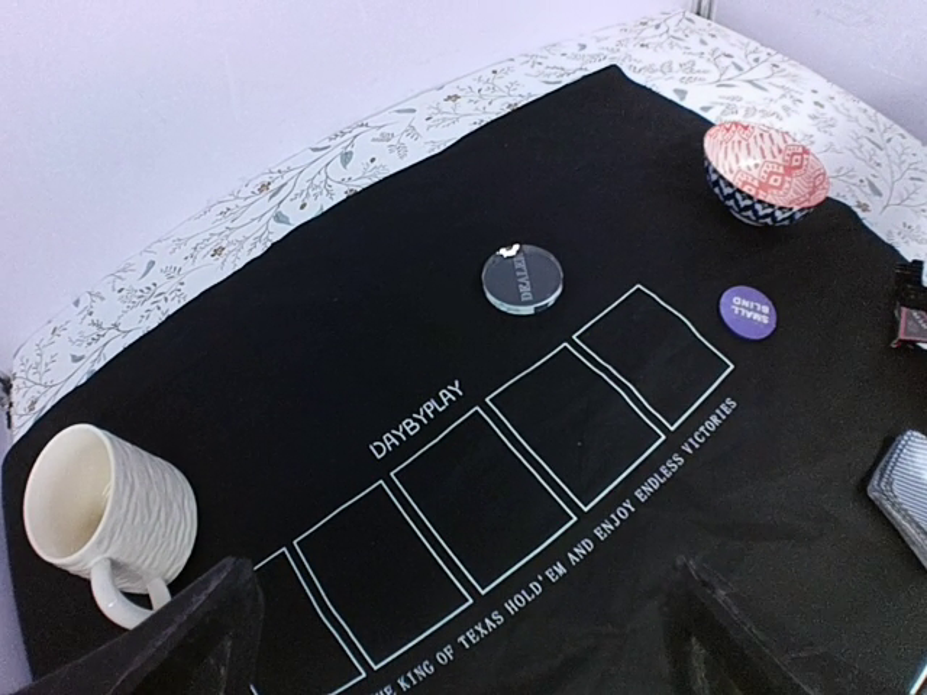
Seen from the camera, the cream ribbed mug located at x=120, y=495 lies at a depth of 23 cm.
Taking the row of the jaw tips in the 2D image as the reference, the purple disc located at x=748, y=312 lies above it.
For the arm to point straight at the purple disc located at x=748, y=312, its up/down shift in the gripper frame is 3 cm down.
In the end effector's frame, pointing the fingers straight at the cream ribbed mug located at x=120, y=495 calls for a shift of 19 cm to the left and 9 cm down.
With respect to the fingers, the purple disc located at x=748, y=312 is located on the right.
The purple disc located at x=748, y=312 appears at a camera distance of 32 cm.
